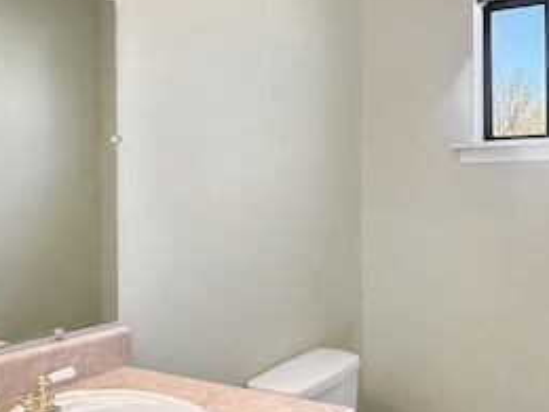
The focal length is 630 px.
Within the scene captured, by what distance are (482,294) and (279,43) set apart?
1148mm

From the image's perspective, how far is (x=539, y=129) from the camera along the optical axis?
2.20 metres

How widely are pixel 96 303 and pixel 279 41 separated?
3.40 feet

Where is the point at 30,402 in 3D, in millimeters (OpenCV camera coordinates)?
(-425, 345, 1162)

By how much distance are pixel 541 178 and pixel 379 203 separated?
2.07 ft

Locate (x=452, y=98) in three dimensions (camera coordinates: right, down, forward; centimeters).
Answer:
(67, -40, 228)

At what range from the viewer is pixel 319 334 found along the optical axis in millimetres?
2257

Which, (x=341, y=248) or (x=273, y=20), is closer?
(x=273, y=20)

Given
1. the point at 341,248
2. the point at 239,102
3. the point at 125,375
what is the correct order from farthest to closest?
the point at 341,248 → the point at 239,102 → the point at 125,375

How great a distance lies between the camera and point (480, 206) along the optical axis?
2235 millimetres

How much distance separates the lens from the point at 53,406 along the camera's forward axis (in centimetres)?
116

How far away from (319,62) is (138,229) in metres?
1.01

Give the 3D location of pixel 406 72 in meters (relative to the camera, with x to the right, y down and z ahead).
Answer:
(0.52, -0.52, 2.39)

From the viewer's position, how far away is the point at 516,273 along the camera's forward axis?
85.6 inches

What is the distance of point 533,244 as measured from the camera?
2136mm

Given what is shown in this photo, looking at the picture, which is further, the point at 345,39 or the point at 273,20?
the point at 345,39

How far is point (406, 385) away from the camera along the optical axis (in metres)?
2.42

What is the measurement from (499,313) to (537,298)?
0.48 feet

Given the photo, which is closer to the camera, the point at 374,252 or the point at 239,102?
the point at 239,102

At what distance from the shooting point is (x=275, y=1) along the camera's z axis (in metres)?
2.03

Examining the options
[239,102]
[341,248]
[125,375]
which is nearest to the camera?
[125,375]

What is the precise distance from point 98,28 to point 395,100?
1.29 meters

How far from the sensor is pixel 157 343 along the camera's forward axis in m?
1.63
